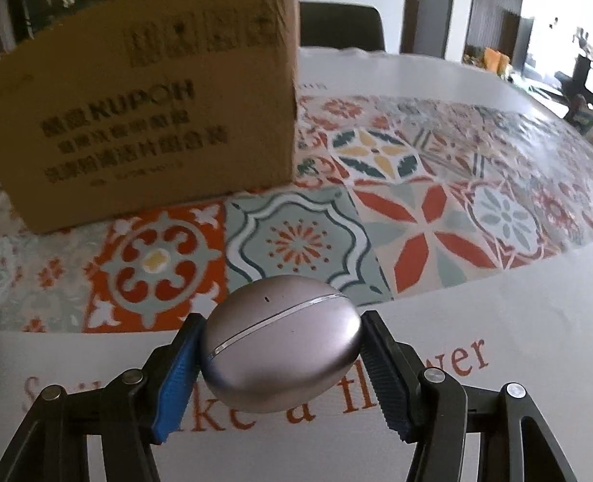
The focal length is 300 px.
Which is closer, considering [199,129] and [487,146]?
[199,129]

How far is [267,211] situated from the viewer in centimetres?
20.6

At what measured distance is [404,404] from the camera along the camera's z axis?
0.066m

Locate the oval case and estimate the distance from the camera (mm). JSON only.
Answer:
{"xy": [280, 343], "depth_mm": 88}

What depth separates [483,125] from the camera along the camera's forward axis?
13.09 inches

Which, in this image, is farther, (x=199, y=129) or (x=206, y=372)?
(x=199, y=129)

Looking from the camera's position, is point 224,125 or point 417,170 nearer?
point 224,125

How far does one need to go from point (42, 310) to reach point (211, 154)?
161 mm

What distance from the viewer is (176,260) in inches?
6.91

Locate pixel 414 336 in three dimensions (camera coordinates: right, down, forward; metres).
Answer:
(0.064, 0.051, 0.146)

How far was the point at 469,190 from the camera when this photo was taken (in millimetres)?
230

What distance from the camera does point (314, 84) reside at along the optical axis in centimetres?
38.2

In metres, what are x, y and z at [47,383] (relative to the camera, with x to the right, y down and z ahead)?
(-0.143, 0.084, 0.112)

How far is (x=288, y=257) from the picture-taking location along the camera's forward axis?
0.588ft

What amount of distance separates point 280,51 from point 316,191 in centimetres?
10.7

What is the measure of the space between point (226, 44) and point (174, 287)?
140mm

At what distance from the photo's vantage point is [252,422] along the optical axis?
0.382 ft

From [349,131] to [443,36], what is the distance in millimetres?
3325
